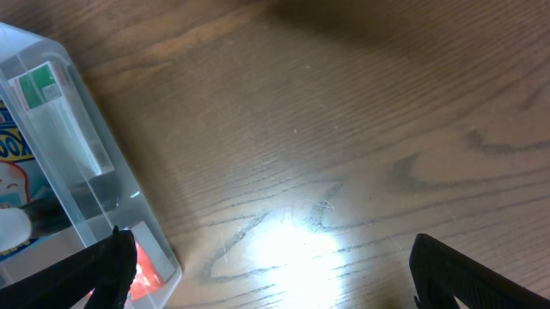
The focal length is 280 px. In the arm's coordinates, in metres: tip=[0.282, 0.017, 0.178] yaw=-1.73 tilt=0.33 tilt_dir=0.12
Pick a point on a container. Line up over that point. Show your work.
Container: pixel (54, 112)
Spot straight below the gripper: (291, 167)
Error right in the picture ≈ -0.232 m
Error up in the picture ≈ 0.055 m
Picture right, in the arm's axes = (cos(yaw), sin(yaw)) = (cos(-1.73), sin(-1.73)) = (-0.159, -0.987)
Picture up, in the arm's axes = (-sin(yaw), cos(yaw)) = (0.987, -0.159)
Move = error right × picture right + error up × picture up = -0.232 × (-0.159, -0.987) + 0.055 × (0.987, -0.159) = (0.091, 0.220) m
Target = tip + move = (0.282, 0.017) + (0.091, 0.220) = (0.373, 0.237) m
Length of the move = √(0.091² + 0.220²) = 0.238 m
Lined up before the move (within 0.02 m)? 0.238 ≥ 0.02, so no
